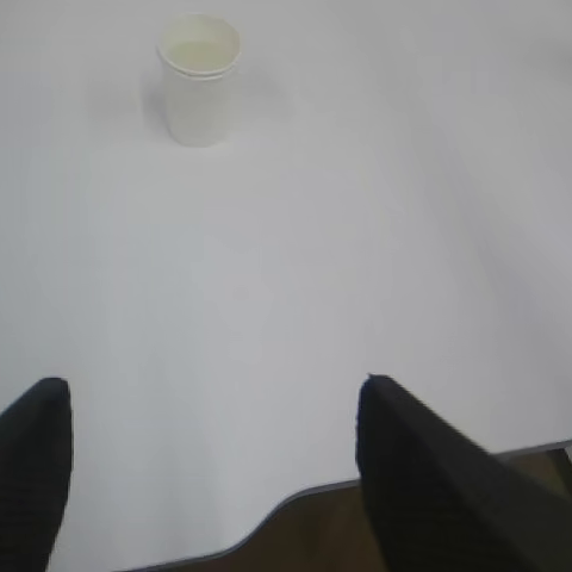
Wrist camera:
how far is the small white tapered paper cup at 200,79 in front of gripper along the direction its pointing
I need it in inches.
13.7 inches
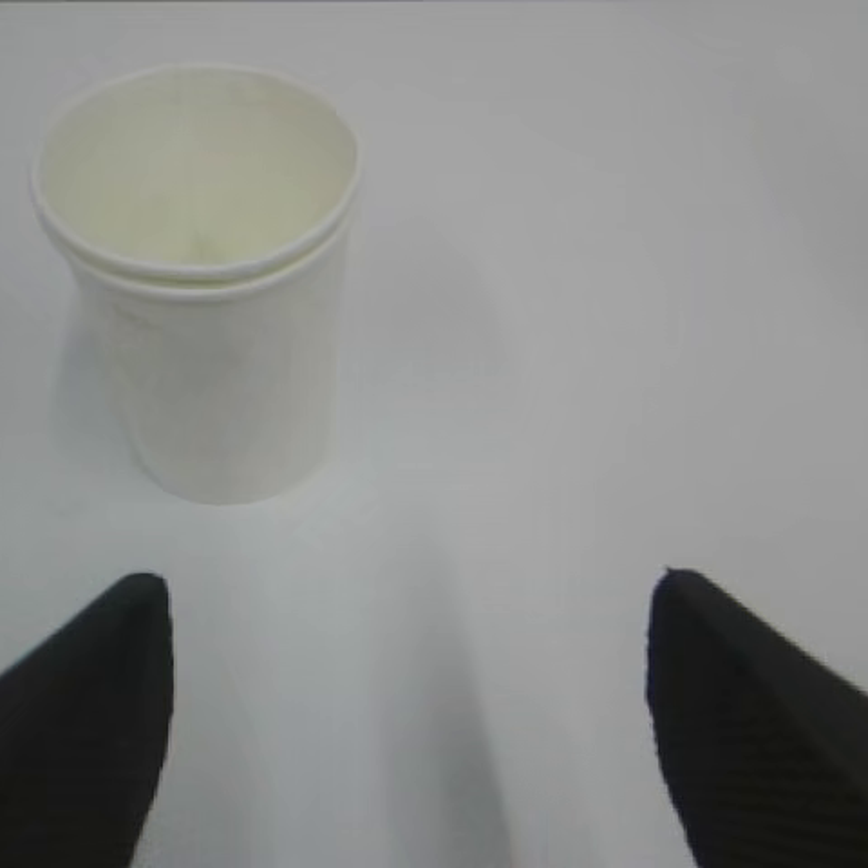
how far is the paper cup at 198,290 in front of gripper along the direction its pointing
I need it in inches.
2.5 inches
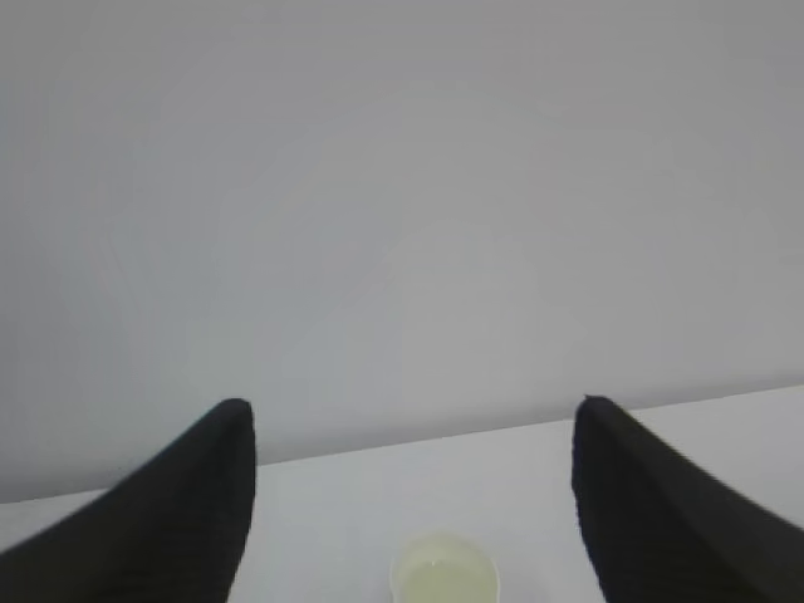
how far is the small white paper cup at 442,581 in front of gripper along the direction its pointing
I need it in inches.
7.7 inches
